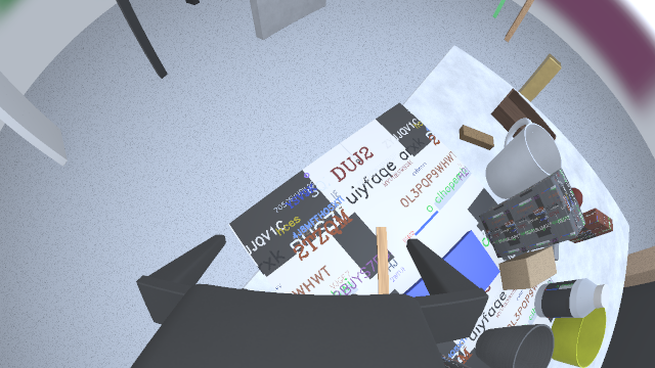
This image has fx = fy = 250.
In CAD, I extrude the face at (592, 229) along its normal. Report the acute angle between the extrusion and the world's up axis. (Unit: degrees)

Approx. 90 degrees.

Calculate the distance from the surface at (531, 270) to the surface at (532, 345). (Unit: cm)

Approx. 10 cm.

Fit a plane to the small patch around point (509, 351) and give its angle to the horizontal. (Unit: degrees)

Approx. 84 degrees.

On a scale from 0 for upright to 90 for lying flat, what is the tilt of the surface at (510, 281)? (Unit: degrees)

Approx. 0 degrees.

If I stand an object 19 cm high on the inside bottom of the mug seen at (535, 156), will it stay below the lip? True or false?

False.

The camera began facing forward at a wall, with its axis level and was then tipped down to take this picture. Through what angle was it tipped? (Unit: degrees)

Approx. 68 degrees.

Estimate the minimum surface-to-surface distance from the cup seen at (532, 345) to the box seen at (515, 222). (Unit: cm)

Approx. 8 cm.

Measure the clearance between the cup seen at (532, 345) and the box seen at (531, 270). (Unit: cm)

Approx. 4 cm.

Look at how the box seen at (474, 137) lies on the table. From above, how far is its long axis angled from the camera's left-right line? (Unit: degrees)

Approx. 15 degrees.

